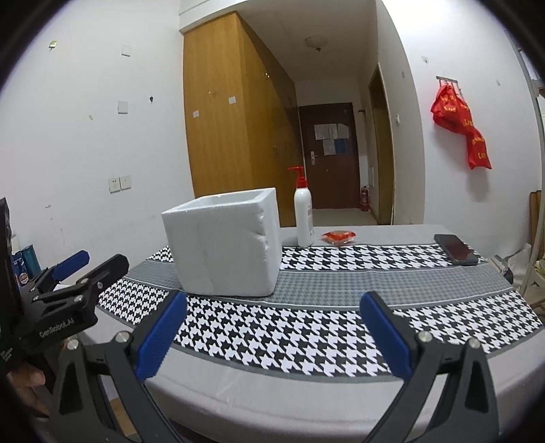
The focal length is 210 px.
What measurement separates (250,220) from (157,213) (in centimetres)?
133.4

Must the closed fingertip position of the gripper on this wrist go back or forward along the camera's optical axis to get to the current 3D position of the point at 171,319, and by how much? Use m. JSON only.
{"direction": "back", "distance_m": 0.043}

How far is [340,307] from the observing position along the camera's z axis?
11.44 inches

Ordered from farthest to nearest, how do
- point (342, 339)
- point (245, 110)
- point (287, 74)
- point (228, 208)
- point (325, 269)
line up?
1. point (287, 74)
2. point (245, 110)
3. point (325, 269)
4. point (228, 208)
5. point (342, 339)

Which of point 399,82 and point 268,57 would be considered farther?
point 268,57

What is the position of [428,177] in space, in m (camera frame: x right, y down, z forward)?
(1.037, -0.362, 1.074)

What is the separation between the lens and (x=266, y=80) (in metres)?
1.847

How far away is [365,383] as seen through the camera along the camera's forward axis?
0.159 m

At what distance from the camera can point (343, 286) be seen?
13.52 inches

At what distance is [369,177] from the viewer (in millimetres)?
3292

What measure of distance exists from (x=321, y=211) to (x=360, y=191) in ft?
2.833

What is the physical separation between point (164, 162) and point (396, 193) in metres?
2.153

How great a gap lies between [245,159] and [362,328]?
150.6cm

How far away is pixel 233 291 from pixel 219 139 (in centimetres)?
150.8

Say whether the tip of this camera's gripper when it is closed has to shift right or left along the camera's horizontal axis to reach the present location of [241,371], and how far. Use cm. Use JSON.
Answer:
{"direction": "left", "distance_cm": 3.7}

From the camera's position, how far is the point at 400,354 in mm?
61

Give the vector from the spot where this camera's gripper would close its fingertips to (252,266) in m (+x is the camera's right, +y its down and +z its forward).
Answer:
(-0.033, 0.018, 0.195)

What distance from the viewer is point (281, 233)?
0.645 metres

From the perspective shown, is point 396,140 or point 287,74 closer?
point 396,140

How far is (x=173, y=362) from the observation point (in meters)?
0.210

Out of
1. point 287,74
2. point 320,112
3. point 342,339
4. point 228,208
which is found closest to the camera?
point 342,339

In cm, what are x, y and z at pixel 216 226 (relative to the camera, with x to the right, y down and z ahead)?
(-8.6, -0.8, 31.0)

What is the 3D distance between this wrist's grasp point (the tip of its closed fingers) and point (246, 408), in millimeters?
144

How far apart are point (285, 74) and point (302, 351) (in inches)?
143.84

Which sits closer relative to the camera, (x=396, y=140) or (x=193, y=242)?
(x=193, y=242)

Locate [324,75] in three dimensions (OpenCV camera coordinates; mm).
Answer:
(935, -2843, 2913)

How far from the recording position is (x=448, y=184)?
1.029 metres
